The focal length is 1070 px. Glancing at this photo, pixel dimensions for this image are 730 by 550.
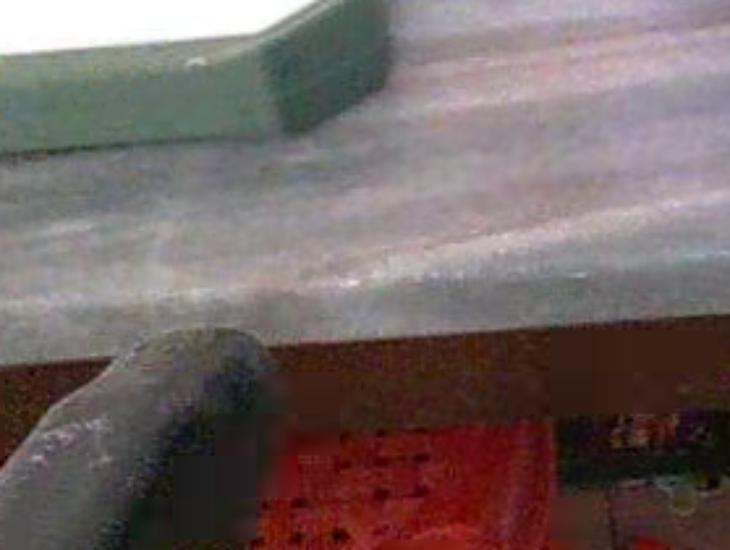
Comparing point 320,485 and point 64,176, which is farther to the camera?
point 320,485

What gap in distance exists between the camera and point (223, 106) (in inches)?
8.44

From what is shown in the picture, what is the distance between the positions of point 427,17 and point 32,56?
8.7 centimetres

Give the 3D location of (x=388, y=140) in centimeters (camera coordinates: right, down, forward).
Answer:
(0.5, -2.7, 21.7)

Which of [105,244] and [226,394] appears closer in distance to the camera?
[226,394]

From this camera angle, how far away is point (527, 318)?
19.1cm

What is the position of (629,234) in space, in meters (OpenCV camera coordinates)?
(0.048, -0.007, 0.187)

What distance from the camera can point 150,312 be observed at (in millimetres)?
196

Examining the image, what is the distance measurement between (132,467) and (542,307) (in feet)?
0.41

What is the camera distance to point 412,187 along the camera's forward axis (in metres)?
0.20

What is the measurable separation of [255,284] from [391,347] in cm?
2.7

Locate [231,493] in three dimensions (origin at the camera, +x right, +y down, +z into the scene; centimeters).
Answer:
(-1.1, 1.9, 9.0)

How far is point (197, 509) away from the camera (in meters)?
0.08

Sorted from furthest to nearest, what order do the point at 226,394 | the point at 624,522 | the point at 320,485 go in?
the point at 624,522 > the point at 320,485 > the point at 226,394

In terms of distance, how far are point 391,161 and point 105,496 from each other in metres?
0.15

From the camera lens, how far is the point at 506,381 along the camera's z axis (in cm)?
20.3

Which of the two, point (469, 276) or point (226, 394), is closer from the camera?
point (226, 394)

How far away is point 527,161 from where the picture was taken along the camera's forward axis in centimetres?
20.6

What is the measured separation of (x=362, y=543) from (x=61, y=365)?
0.889 ft

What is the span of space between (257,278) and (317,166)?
31mm

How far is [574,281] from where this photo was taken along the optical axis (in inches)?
7.31

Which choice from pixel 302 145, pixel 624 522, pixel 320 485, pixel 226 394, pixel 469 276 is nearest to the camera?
pixel 226 394

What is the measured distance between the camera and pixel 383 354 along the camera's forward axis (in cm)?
19.9
